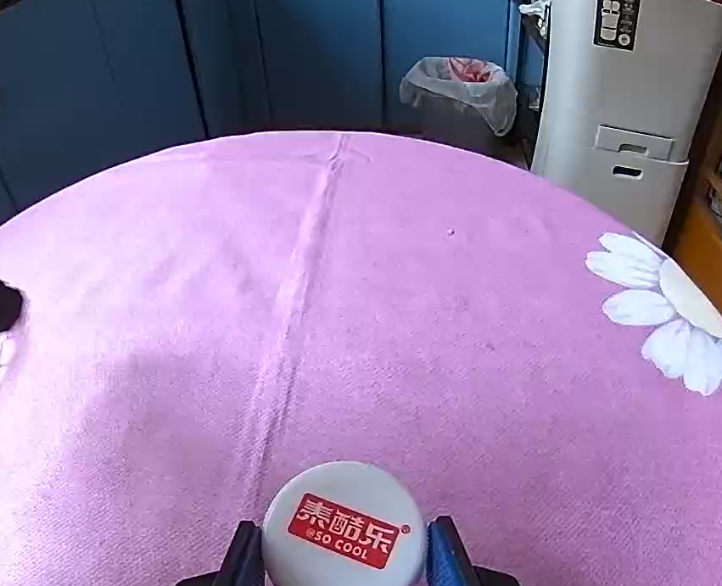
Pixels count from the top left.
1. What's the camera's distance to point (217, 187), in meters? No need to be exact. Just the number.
0.31
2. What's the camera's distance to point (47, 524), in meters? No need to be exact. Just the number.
0.16
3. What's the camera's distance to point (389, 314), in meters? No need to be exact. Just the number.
0.22
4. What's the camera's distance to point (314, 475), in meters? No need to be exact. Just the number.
0.12
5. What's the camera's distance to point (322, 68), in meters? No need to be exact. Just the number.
1.54
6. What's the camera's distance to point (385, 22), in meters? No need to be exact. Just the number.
1.41
